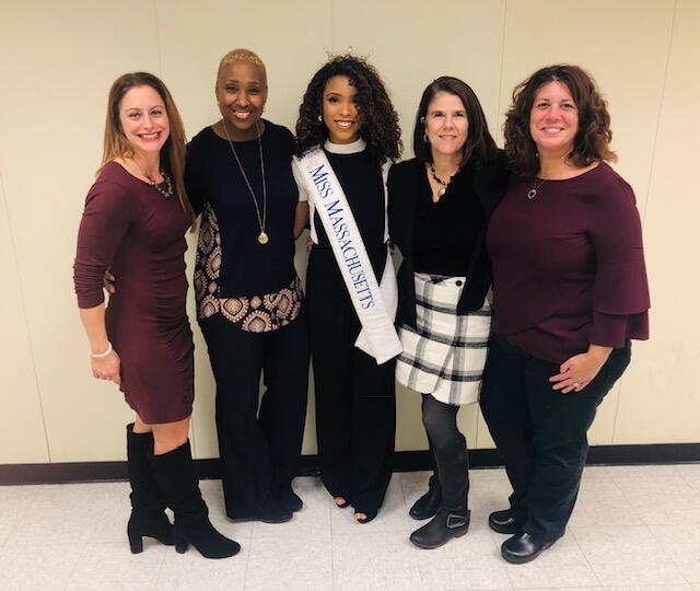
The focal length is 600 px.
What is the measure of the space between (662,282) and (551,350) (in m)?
0.88

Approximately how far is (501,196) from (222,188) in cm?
81

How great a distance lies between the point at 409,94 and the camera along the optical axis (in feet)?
6.75

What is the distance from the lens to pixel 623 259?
1.53 m

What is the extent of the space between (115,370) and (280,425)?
0.66 metres

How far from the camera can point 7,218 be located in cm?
209

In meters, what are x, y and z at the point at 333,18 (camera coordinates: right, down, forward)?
(-0.06, -0.91, 1.97)

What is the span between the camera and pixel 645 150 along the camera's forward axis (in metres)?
2.14

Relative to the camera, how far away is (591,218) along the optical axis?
1542 millimetres

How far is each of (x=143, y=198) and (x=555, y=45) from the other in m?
1.44

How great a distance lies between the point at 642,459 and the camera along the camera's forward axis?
2.48 metres

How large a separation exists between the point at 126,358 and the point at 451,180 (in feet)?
3.46

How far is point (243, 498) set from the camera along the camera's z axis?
210 cm

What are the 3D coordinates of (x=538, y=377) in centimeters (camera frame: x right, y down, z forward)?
(55, 24, 175)

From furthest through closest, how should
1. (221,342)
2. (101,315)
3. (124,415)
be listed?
1. (124,415)
2. (221,342)
3. (101,315)

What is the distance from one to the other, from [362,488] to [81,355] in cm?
116

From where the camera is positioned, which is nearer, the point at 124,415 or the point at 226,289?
the point at 226,289

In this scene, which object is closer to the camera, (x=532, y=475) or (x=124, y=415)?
(x=532, y=475)

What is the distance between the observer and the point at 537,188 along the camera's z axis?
1.63m

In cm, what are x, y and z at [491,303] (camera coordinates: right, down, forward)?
(43, 2, 182)

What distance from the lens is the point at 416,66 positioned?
2.03 metres

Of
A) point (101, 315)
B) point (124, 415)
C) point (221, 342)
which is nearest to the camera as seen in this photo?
point (101, 315)

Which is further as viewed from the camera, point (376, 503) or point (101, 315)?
point (376, 503)
